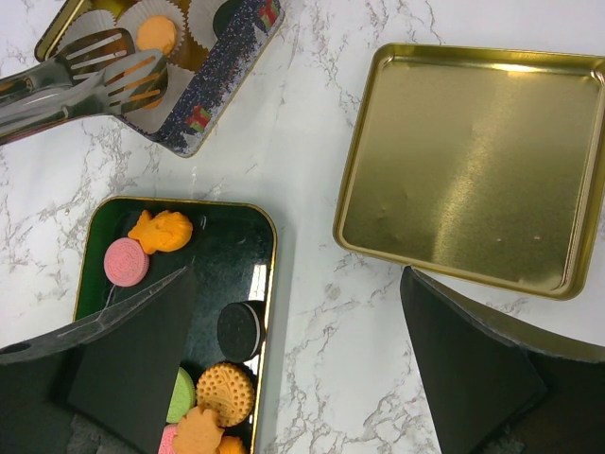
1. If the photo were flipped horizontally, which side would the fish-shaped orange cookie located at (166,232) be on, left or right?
Right.
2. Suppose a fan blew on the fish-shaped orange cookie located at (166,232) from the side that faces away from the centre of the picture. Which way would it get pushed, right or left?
Right.
